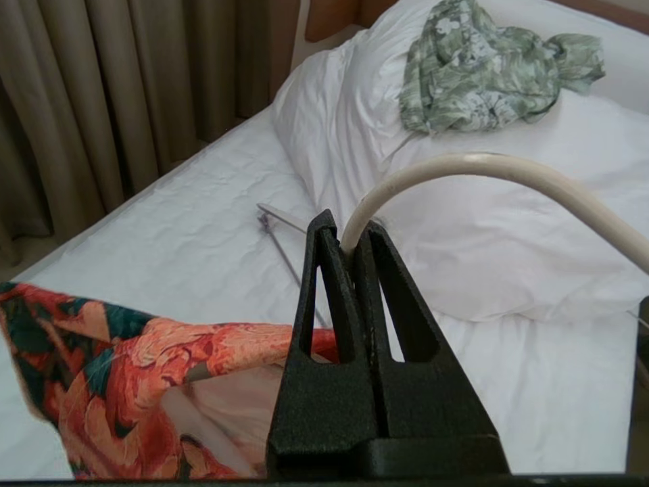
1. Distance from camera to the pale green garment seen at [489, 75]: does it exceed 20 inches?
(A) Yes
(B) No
A
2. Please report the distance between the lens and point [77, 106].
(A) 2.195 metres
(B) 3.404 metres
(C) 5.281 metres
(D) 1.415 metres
D
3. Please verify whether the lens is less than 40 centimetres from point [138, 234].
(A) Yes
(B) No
B
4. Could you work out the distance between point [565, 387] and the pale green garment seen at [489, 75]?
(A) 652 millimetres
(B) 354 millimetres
A
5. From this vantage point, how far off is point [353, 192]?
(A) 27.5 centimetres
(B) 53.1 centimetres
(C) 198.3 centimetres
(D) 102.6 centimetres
D
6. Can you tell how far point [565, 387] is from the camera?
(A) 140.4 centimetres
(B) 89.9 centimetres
B
